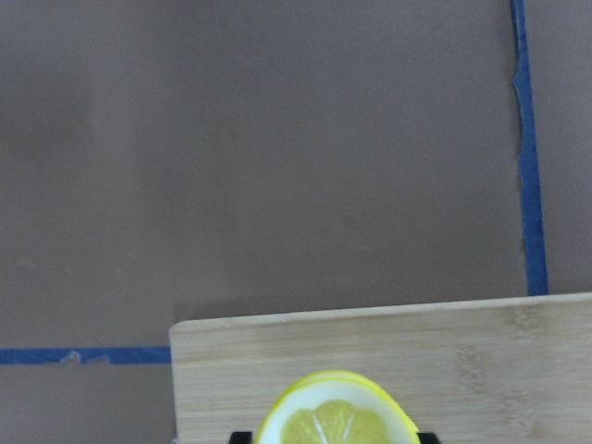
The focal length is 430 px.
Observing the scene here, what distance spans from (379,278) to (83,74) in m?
0.22

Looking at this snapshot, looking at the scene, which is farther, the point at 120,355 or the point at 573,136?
the point at 120,355

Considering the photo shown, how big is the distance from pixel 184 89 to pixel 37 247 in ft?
0.45

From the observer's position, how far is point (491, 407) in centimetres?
21.2

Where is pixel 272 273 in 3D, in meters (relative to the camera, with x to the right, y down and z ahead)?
(-0.014, 0.031, 0.248)

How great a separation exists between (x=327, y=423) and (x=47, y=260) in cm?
21.4

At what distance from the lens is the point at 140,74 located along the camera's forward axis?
0.27 metres

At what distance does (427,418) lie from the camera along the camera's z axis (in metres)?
0.22

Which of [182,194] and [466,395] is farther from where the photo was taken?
[182,194]

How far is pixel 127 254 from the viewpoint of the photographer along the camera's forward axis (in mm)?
262

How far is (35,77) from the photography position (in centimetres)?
27.7

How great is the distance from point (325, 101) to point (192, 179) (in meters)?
0.09

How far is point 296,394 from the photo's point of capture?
0.481ft

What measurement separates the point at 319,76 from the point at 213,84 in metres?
0.07

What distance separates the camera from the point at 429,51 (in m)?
0.24

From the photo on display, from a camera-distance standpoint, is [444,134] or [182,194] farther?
[182,194]

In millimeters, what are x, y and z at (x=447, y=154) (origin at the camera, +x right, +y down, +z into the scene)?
(83, -36, 236)

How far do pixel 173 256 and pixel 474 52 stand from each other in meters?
0.21

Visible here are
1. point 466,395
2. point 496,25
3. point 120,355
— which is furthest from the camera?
point 120,355

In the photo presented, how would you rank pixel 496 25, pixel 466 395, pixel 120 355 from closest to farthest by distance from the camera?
pixel 466 395 < pixel 496 25 < pixel 120 355

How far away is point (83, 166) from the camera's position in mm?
269

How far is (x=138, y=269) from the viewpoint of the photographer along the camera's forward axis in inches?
10.25

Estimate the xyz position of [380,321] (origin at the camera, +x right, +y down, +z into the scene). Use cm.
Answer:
(4.3, 5.2, 22.2)
